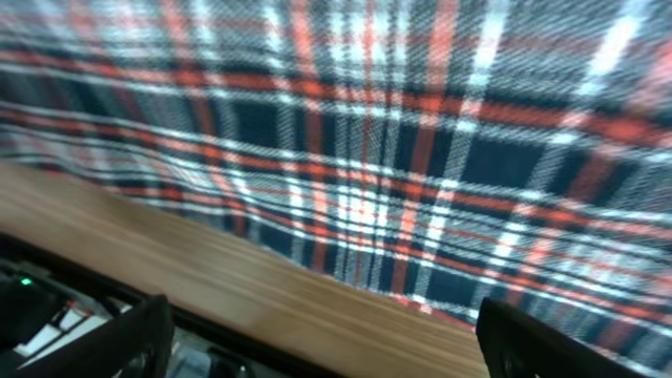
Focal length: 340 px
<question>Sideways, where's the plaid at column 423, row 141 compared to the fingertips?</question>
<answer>2.9 cm right.</answer>
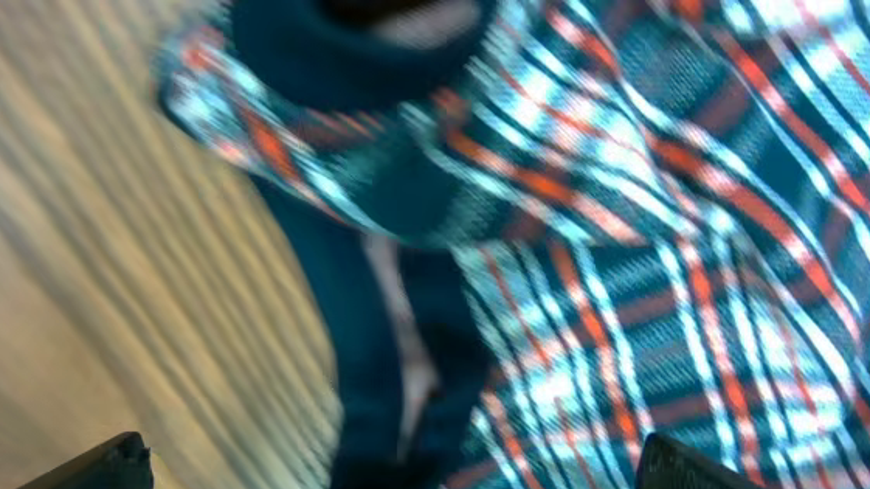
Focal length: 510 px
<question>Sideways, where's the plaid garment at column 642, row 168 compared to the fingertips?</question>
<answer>7.2 cm right.</answer>
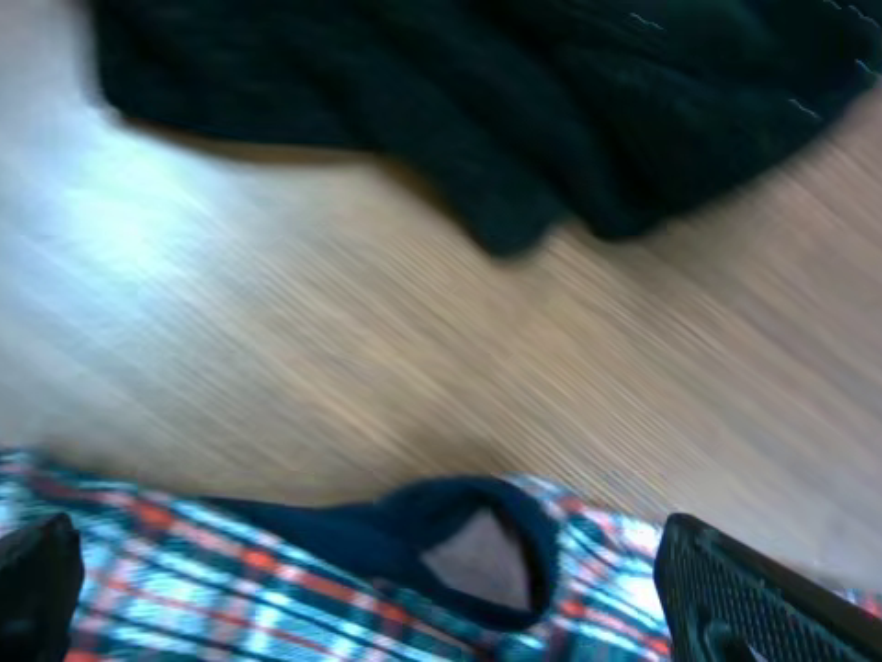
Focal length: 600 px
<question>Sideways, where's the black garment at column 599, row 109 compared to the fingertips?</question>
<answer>7.0 cm right.</answer>
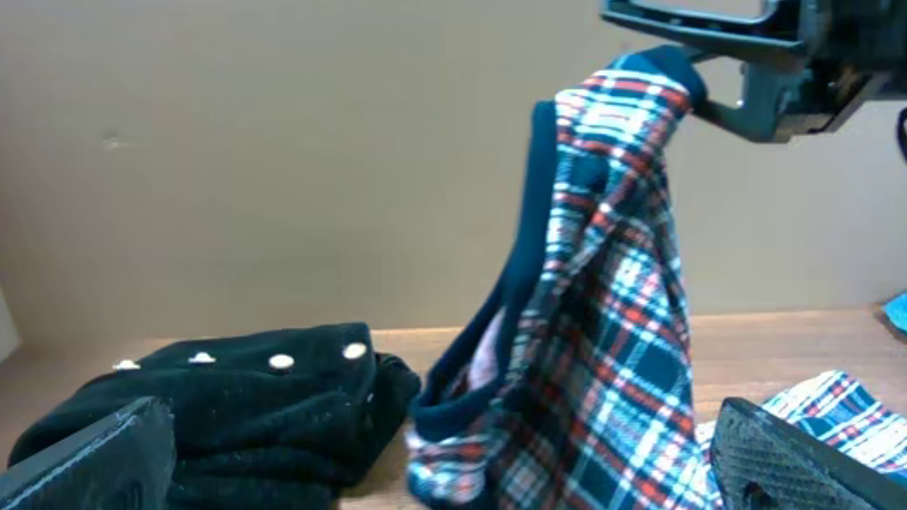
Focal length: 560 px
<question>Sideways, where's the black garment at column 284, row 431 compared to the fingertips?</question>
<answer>13.5 cm left.</answer>
